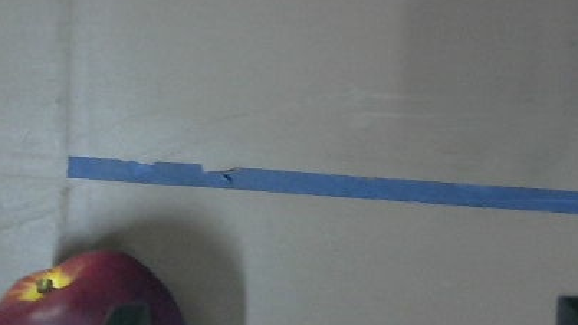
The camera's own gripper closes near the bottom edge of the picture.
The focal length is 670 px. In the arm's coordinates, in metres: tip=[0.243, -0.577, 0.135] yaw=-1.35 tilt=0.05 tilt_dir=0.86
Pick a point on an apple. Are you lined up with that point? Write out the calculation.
Apple: pixel (45, 324)
Spot straight below the gripper: (338, 190)
Error right in the image ≈ -0.110 m
Error up in the image ≈ -0.037 m
Image right, in the arm's axes = (cos(yaw), sin(yaw)) = (cos(-1.35), sin(-1.35)) = (0.219, -0.976)
Image up, in the arm's axes = (-sin(yaw), cos(yaw)) = (0.976, 0.219)
Move = error right × image right + error up × image up = -0.110 × (0.219, -0.976) + (-0.037) × (0.976, 0.219) = (-0.060, 0.099) m
Target = tip + move = (0.243, -0.577) + (-0.060, 0.099) = (0.183, -0.478) m
Distance to move = √((-0.060)² + 0.099²) = 0.116 m
Lined up (within 0.02 m)? 0.116 ≥ 0.02, so no
